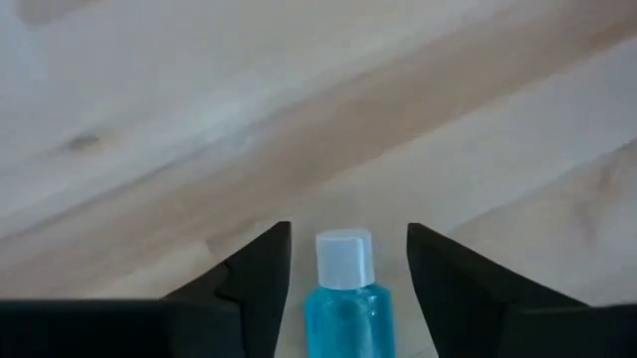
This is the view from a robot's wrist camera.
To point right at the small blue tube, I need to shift 0.0in to the left and 1.2in down.
